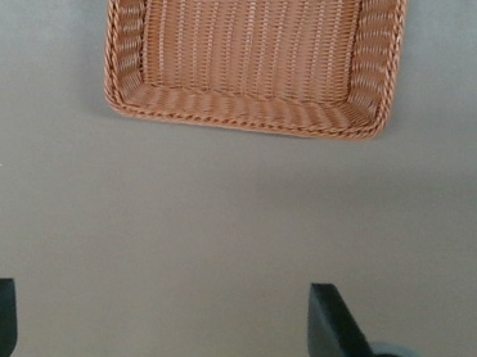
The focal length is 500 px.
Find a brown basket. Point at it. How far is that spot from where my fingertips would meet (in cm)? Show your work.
Where the fingertips would meet: at (163, 310), depth ≈ 16.4 cm
Brown basket: at (259, 22), depth ≈ 64.0 cm
Ahead = object depth - fingertip depth = 64.0 - 16.4 = 47.6 cm
Right of the fingertips ≈ 9.3 cm
Down from the fingertips ≈ -19.1 cm
Distance = √(ahead² + right² + down²) = √(47.6² + 9.3² + (-19.1)²) = 52.1 cm
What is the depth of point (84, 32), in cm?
64.4
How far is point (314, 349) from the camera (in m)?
0.145
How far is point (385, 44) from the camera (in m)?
0.593
